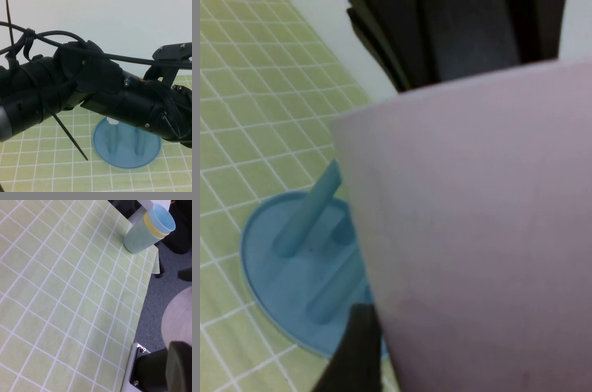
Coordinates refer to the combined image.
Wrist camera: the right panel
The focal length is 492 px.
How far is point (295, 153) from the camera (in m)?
0.572
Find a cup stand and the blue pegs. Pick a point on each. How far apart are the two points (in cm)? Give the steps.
Cup stand: at (282, 278), depth ≈ 44.0 cm
Blue pegs: at (310, 205), depth ≈ 41.3 cm
Gap across the image ≈ 7.1 cm
Depth gap = 44.0 − 41.3 = 2.7 cm
Distance = √(gap across the image² + depth gap²) = √(7.1² + 2.7²) = 7.6 cm
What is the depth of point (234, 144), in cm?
53.5
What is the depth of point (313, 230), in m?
0.498
